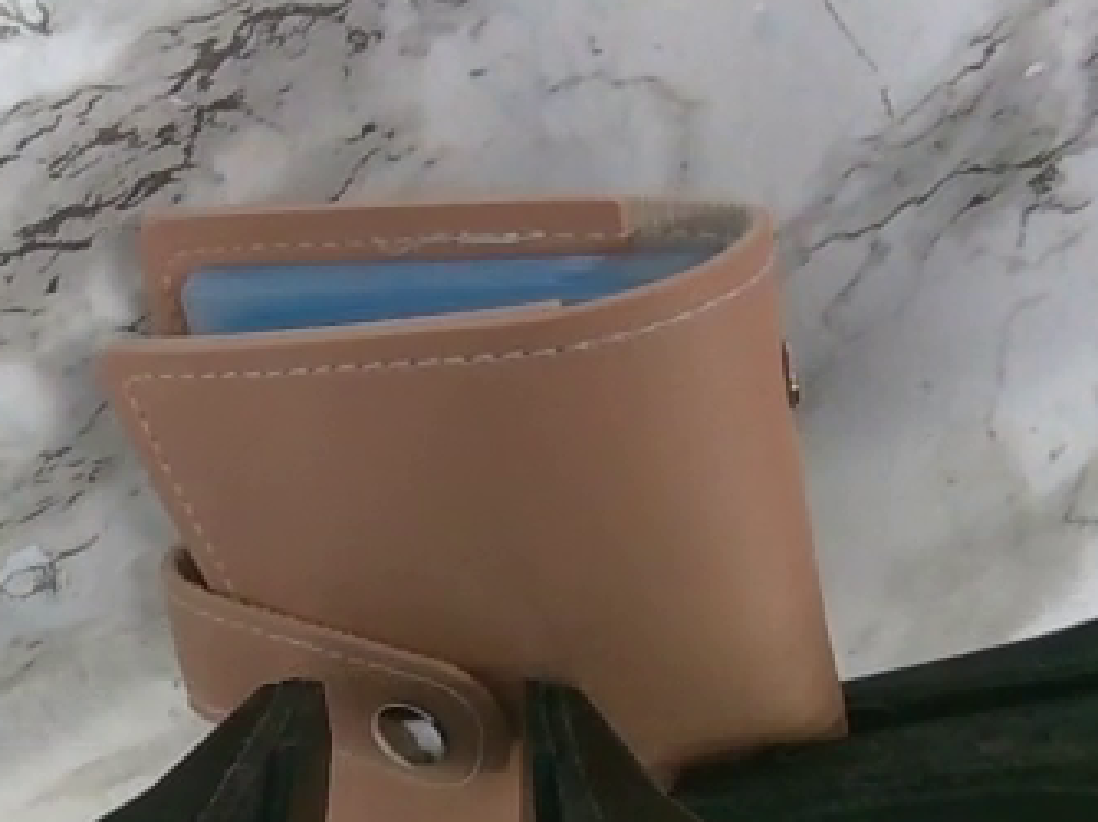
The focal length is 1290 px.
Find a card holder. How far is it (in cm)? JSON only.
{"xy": [438, 511], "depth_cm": 13.4}
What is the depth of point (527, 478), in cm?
12.8
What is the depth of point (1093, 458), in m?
0.24
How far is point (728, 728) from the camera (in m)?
0.14
